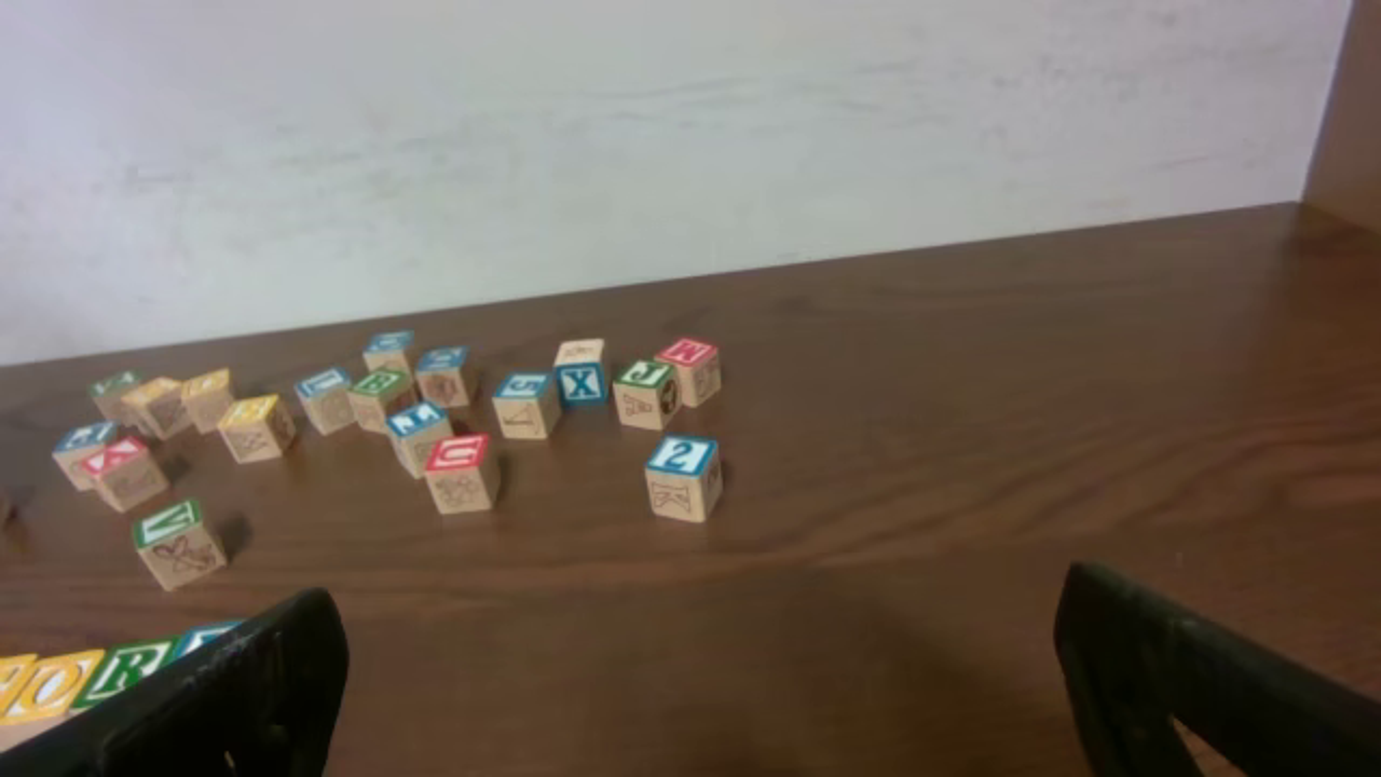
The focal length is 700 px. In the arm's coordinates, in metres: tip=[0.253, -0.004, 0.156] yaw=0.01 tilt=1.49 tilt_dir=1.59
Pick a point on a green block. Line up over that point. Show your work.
Green block: at (169, 521)
Going straight down, the gripper lands: below the picture
Gap right in the picture ≈ -0.282 m
Gap up in the picture ≈ 0.208 m
Picture right, in the arm's axes = (cos(yaw), sin(yaw)) = (cos(0.01), sin(0.01)) = (1.000, 0.010)
Picture up, in the arm's axes = (-sin(yaw), cos(yaw)) = (-0.010, 1.000)
Move = gap right * picture right + gap up * picture up = -0.282 * (1.000, 0.010) + 0.208 * (-0.010, 1.000) = (-0.284, 0.205) m
Target = tip + move = (0.253, -0.004) + (-0.284, 0.205) = (-0.031, 0.201) m
Length of the move = sqrt((-0.284)^2 + 0.205^2) = 0.350 m
Lined up to begin with (within 0.02 m)? 0.350 >= 0.02, so no
